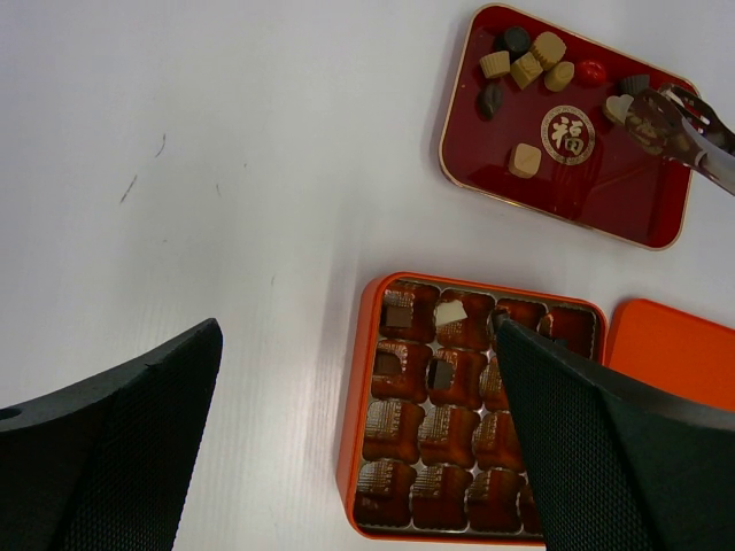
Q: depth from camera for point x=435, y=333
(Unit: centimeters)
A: 35.5
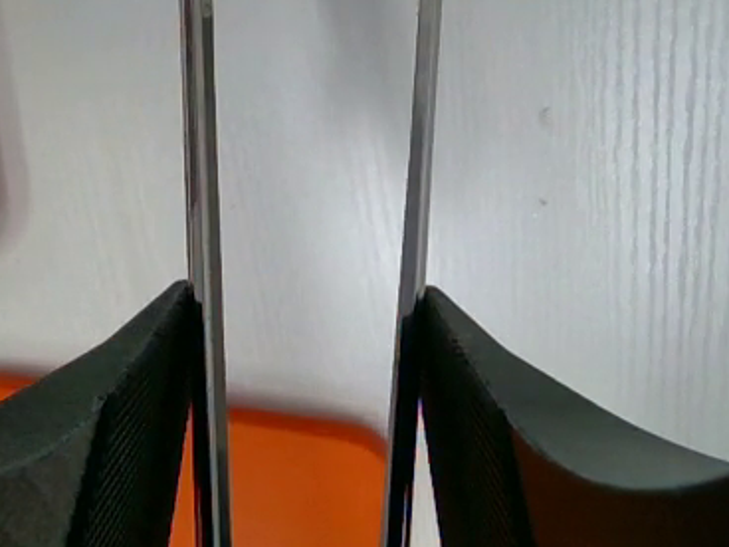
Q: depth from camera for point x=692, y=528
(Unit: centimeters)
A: 4.8
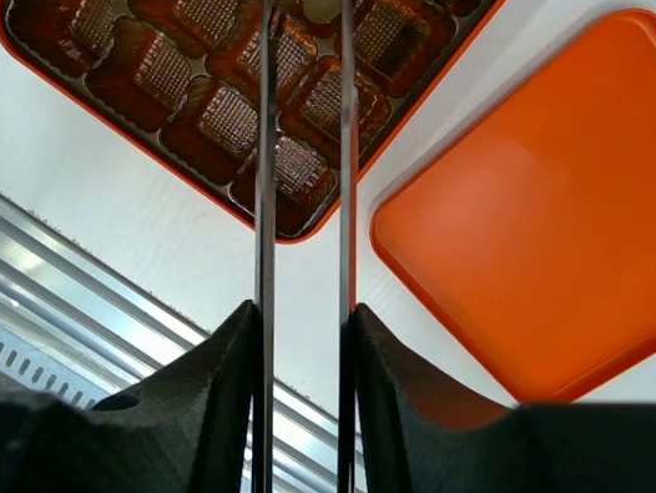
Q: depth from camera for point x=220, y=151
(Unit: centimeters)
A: 26.3
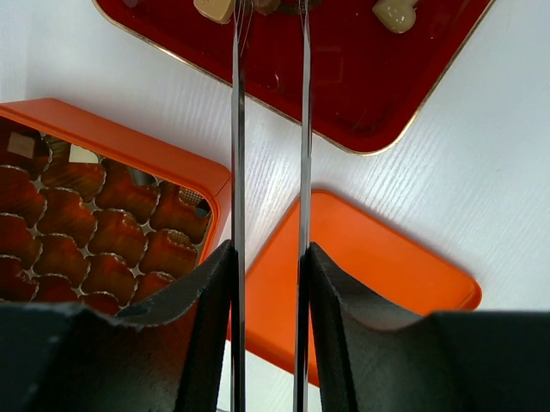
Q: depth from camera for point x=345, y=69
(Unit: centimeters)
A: 23.9
